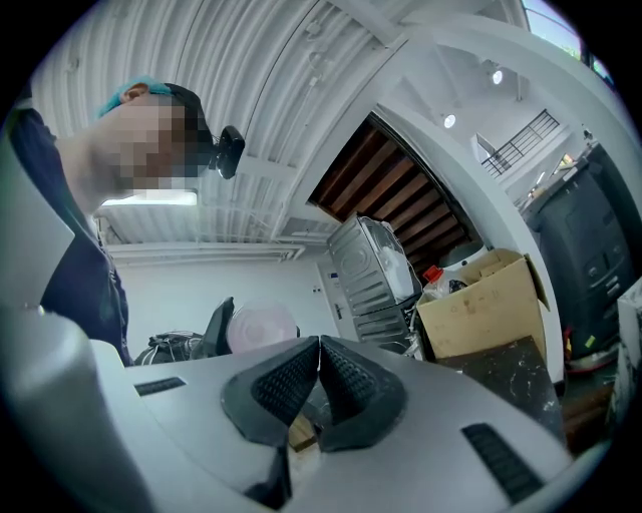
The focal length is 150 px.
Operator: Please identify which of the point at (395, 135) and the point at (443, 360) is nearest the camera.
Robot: Looking at the point at (395, 135) and the point at (443, 360), the camera sits closer to the point at (443, 360).
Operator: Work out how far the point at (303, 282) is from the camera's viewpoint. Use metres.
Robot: From where the picture was taken, the point at (303, 282) is about 2.90 metres away.
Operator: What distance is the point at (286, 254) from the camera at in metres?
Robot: The distance between the lens and the point at (286, 254) is 2.80 metres.
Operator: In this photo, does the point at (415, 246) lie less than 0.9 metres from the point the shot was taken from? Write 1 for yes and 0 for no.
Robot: 0
